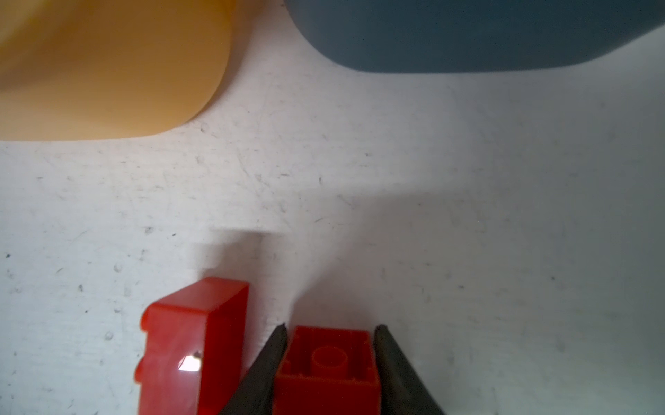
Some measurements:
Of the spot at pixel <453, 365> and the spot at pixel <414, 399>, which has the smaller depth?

The spot at pixel <414, 399>

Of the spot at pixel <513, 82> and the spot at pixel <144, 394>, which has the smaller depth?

The spot at pixel <144, 394>

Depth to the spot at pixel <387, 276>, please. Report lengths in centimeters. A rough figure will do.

10 cm

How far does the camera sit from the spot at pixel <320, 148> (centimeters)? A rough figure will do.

10 cm

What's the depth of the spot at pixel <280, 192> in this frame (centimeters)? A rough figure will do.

10 cm

